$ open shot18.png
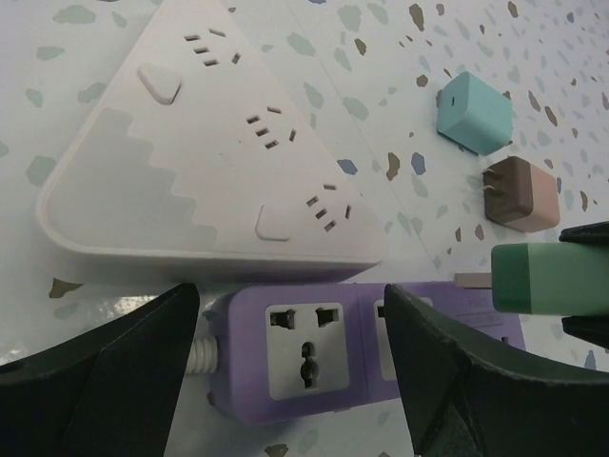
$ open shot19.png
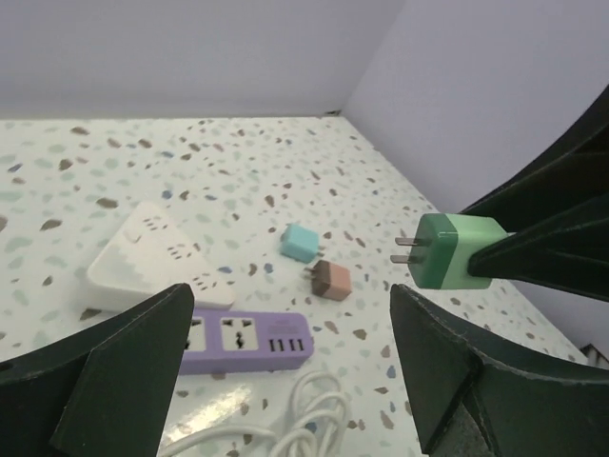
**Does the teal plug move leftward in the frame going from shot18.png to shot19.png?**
yes

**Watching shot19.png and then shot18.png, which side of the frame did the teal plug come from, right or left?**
left

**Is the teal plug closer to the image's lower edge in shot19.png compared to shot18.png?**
yes

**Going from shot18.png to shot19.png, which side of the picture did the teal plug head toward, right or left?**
left

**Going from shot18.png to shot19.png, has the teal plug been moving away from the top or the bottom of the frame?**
the top

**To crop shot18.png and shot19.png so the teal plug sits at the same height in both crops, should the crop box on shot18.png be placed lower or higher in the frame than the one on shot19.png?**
higher

